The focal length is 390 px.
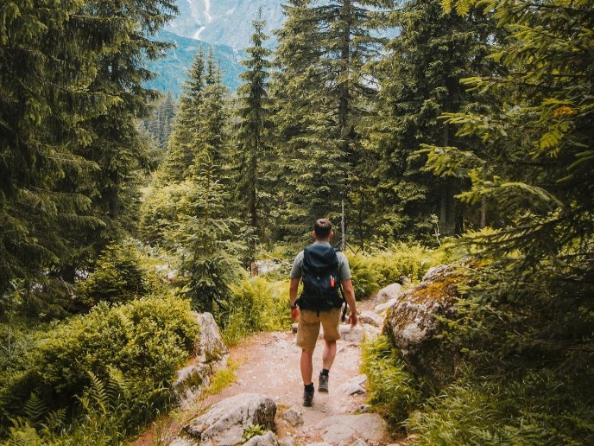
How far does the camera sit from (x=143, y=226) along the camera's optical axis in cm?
3122

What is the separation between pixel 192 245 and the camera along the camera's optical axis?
362 inches

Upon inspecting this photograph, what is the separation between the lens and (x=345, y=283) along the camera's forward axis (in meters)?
5.37

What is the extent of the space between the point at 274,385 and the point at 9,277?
5.33 m

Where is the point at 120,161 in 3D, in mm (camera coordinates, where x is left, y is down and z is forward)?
(6122, -2149, 13833)

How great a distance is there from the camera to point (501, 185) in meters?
2.84

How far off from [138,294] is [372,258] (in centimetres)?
734

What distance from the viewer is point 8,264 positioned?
291 inches

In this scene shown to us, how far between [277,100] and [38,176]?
1437cm

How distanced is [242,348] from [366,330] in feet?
9.22

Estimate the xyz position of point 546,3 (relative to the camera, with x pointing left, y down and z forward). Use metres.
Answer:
(-2.35, -2.05, 3.52)

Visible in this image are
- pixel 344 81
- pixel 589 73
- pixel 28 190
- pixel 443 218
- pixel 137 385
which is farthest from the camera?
pixel 344 81

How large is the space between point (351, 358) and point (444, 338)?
9.88ft

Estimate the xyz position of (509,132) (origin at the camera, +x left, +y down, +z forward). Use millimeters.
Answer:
(-2002, -848, 3540)

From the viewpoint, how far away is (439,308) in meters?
5.33

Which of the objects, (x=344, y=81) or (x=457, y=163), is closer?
(x=457, y=163)

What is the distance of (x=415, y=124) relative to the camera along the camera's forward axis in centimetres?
1382

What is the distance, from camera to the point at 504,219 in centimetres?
427

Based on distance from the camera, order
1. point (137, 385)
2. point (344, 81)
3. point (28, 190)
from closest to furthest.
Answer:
point (137, 385) < point (28, 190) < point (344, 81)

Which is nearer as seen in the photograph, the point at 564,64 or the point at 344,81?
the point at 564,64

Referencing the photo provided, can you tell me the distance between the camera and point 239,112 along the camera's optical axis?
19.6m

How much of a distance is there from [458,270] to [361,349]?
337 centimetres

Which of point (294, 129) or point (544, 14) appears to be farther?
point (294, 129)
